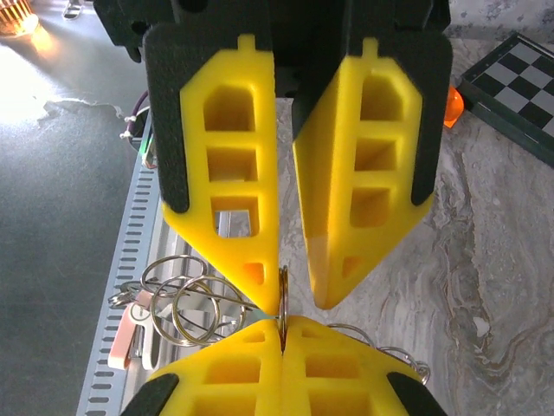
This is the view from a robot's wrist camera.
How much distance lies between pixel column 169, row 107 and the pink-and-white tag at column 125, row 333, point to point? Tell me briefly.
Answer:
My estimate is 31.9 cm.
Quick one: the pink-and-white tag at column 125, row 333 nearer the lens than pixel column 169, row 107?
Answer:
Nope.
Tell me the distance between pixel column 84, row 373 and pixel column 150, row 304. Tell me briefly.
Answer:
I get 9.5 cm.
